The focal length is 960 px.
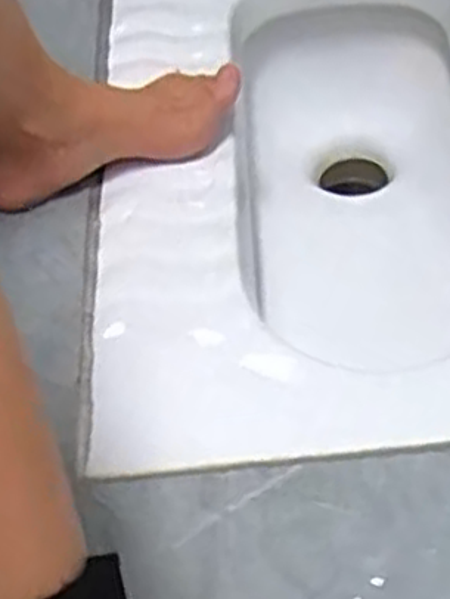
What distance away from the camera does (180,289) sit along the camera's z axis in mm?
685

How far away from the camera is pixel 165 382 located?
0.65 metres

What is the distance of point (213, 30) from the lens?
870 mm

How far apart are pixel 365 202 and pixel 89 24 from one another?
306 mm

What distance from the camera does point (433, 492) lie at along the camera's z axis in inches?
22.42

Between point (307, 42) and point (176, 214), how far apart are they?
301 millimetres

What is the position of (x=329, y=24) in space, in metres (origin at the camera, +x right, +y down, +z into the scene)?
(0.102, -0.267, 0.917)

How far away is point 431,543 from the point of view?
0.55m

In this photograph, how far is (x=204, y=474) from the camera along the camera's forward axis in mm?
595

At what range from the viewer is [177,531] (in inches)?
22.59

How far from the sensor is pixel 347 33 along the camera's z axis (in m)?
0.92

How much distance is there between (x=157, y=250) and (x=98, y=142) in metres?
0.09

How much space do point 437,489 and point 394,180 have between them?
41.5 centimetres

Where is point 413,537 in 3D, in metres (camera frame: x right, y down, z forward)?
(0.110, 0.138, 0.558)

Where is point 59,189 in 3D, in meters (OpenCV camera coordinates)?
(-0.124, -0.084, 0.742)

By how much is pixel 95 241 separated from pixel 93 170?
0.190ft

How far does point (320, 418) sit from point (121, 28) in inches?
17.55

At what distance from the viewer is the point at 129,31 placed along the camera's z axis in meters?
0.89
